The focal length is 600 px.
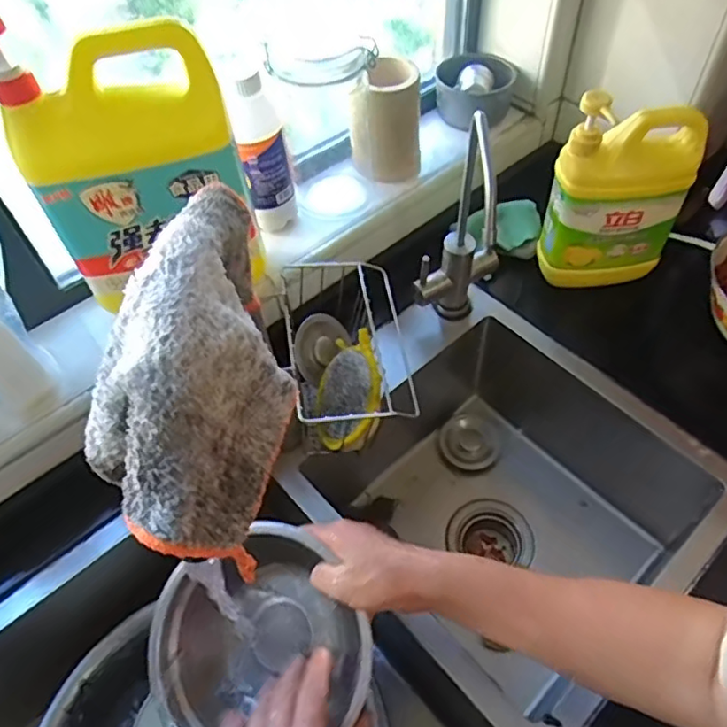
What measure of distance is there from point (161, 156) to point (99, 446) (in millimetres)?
283

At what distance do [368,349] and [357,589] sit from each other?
0.826 ft

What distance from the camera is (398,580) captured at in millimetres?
438

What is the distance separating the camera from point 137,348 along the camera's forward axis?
0.299 m

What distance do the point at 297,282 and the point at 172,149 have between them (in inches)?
7.97

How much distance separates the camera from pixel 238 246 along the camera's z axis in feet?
1.299

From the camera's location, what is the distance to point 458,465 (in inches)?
32.14

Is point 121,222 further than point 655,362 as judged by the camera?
No

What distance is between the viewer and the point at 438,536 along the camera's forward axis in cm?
80.6

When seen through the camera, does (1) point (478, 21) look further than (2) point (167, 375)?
Yes

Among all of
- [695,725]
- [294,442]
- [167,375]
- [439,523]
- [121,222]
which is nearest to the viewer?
[167,375]

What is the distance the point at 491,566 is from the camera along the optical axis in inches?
17.00

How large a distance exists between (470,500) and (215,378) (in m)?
0.561

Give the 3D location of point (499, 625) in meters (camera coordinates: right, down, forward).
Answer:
(0.098, 0.187, 0.429)

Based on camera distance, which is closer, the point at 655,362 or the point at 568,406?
the point at 568,406

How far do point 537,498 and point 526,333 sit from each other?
0.230 metres

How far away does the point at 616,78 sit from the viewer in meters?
0.775

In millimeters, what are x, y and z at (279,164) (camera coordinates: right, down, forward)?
(-90, -215, 647)

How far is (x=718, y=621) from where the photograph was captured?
38.5cm

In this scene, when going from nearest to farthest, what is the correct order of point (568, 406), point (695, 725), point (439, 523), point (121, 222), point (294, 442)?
point (695, 725) → point (121, 222) → point (294, 442) → point (568, 406) → point (439, 523)

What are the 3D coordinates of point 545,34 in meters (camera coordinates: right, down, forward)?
(0.234, -0.423, 0.756)

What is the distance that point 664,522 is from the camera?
70.0cm

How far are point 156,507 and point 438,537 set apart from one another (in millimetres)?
570
